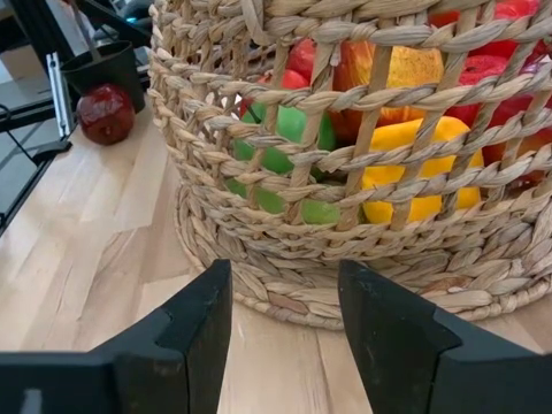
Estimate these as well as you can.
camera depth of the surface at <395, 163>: 0.153 m.
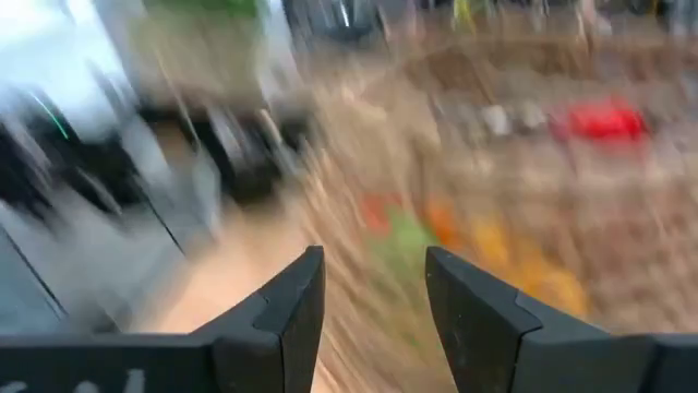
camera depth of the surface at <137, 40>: 0.580 m.
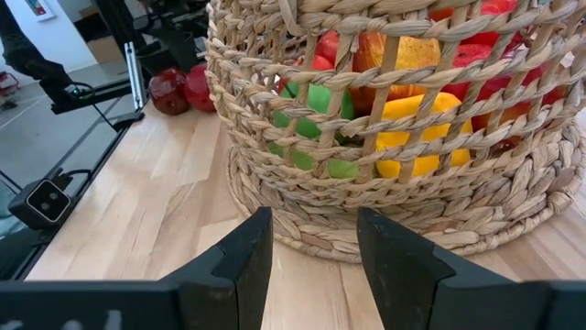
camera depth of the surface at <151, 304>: 0.035 m.
